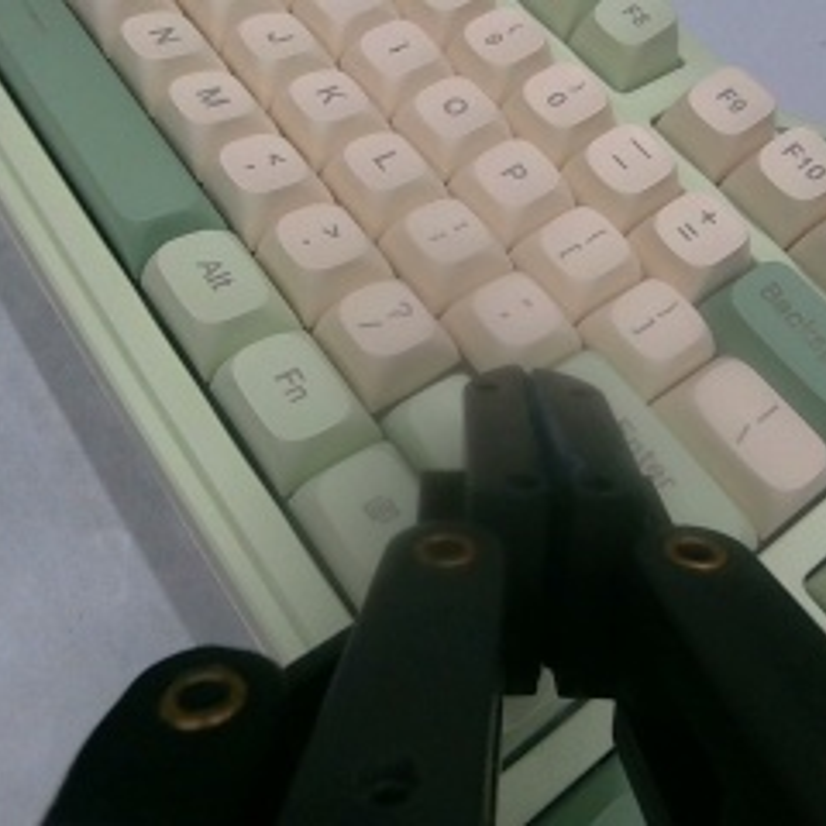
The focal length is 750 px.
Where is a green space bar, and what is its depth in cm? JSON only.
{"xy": [146, 204], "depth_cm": 12.3}
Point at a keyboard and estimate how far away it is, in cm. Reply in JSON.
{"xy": [349, 201], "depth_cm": 13.3}
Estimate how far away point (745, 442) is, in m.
0.116
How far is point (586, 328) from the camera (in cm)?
12.6
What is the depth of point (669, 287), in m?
0.128
